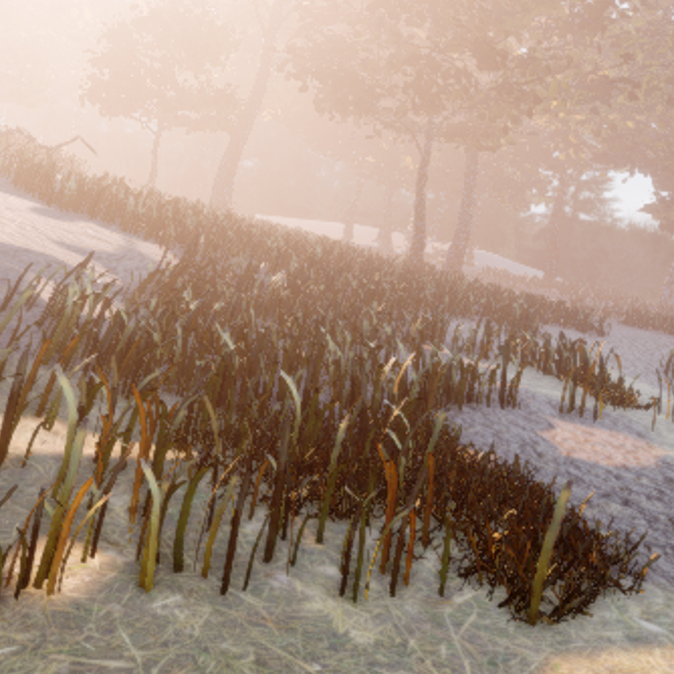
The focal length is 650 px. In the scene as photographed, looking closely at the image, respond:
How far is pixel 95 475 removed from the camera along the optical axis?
6219mm

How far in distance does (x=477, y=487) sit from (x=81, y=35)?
197ft

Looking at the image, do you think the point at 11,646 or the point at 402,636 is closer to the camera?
the point at 11,646

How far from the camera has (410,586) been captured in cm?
558

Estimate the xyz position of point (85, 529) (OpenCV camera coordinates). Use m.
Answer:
(-2.01, 1.47, 5.51)

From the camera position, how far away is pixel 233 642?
453cm

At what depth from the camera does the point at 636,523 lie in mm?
7692

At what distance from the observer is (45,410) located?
741 cm

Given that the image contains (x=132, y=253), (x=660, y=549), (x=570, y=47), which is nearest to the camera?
(x=660, y=549)

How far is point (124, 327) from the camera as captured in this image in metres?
9.51

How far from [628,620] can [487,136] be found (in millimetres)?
39751

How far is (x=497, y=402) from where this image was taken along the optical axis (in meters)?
12.9

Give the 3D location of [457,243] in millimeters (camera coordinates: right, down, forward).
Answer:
(9021, -7383, 47853)

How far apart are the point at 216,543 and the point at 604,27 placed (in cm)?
4222

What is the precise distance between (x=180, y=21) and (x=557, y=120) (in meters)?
32.7

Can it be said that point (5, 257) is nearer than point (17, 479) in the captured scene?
No

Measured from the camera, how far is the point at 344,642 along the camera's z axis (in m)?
4.72

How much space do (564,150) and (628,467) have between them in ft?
185

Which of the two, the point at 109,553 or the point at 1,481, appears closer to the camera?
the point at 109,553

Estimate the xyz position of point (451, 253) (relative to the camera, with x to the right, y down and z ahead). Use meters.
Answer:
(8.58, -6.65, 48.05)

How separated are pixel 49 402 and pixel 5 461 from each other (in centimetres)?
152

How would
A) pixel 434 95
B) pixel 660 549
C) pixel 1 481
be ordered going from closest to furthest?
pixel 1 481 < pixel 660 549 < pixel 434 95

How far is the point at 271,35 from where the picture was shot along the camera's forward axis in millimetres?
42136
